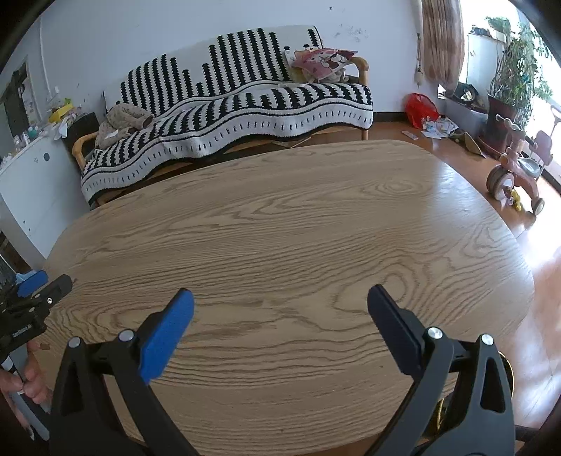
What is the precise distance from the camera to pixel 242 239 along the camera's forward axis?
0.308 metres

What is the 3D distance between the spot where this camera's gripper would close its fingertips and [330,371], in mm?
118

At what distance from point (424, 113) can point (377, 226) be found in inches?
80.93

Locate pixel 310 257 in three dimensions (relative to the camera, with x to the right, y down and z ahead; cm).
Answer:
(3.7, 3.5, 27.2)

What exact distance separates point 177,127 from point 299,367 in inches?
39.65

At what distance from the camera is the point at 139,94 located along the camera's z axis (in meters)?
1.009

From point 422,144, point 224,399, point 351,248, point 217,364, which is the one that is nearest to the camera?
point 224,399

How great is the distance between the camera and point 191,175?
47.3 centimetres

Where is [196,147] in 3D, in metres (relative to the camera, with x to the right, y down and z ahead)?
(-0.375, -0.363, 0.847)

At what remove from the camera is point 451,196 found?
1.026ft

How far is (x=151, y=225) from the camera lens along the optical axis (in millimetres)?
366

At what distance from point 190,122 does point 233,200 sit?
70.4cm

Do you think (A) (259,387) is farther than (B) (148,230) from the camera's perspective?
No

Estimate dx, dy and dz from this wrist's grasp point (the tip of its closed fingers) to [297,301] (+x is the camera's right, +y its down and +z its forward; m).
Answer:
(0.016, 0.043, 0.103)

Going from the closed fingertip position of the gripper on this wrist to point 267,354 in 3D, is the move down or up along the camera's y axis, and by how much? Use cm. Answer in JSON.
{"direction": "down", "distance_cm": 9.0}

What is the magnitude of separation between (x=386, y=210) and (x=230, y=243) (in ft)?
0.803

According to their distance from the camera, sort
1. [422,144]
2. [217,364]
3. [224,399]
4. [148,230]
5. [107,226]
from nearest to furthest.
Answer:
[224,399], [217,364], [148,230], [107,226], [422,144]

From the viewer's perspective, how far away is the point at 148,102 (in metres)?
1.050

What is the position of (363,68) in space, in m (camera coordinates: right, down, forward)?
(0.421, -0.833, 0.816)

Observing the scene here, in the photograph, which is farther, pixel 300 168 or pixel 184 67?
pixel 184 67

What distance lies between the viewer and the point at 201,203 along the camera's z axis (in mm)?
385

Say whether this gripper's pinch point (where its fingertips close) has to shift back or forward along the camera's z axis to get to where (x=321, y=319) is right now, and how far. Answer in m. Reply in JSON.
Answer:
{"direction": "forward", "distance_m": 0.083}

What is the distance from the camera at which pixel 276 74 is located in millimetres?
1126

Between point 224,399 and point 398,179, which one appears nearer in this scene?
point 224,399

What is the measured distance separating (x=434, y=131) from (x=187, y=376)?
240.9 centimetres

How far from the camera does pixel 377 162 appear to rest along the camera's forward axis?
40.9 centimetres

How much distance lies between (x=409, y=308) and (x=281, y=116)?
2.941 ft
